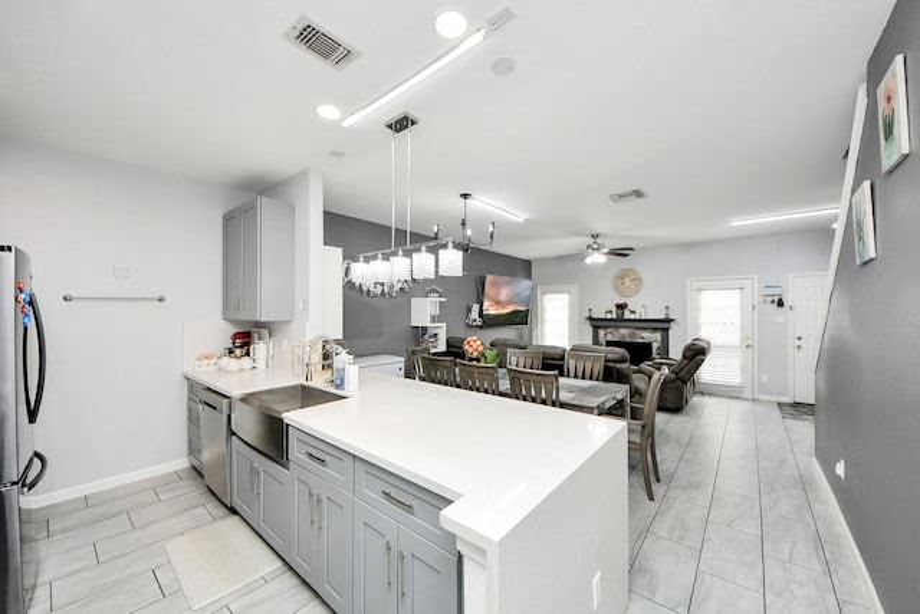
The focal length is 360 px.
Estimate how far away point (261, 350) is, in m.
3.424
